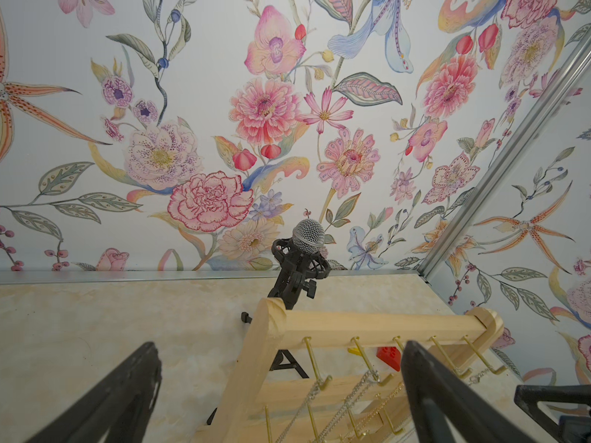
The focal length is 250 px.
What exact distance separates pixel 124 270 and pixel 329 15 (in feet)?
1.841

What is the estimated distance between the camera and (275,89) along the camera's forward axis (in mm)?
407

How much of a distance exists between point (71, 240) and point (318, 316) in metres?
0.469

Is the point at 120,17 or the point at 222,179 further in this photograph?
the point at 222,179

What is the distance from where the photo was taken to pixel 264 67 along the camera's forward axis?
0.384 metres

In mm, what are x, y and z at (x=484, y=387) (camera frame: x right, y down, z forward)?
(402, 331, 562)

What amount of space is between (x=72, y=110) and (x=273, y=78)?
292mm

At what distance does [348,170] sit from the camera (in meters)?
0.557

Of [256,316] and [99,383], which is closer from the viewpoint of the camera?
[99,383]

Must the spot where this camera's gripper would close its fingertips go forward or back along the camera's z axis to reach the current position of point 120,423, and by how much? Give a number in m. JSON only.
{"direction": "back", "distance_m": 0.019}

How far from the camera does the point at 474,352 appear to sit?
0.236 meters

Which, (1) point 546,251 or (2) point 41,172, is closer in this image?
(2) point 41,172

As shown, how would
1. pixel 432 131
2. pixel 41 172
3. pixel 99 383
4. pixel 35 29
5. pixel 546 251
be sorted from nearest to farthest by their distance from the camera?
pixel 99 383, pixel 35 29, pixel 41 172, pixel 432 131, pixel 546 251

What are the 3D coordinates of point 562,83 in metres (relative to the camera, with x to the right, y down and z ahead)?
(0.648, -0.315, 0.637)

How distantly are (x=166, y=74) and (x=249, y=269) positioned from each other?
1.343 ft

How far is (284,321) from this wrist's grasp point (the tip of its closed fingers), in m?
0.061

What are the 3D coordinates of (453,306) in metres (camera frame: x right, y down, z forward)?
(0.505, 0.256, 0.838)

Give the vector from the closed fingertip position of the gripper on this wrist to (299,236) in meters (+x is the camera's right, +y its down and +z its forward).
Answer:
(0.010, -0.028, 0.270)

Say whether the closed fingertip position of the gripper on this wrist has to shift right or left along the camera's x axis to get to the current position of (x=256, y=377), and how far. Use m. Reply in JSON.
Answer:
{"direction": "left", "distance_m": 0.021}

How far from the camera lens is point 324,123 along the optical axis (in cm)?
47.4

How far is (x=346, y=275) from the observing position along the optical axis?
0.703 meters

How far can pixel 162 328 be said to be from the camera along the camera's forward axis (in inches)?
15.94

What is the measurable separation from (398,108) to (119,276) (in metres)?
0.635

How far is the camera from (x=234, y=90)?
38.5 cm

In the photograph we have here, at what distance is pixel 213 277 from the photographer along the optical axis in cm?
54.1

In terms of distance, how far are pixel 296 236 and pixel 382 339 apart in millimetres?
197

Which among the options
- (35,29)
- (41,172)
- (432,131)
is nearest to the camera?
(35,29)
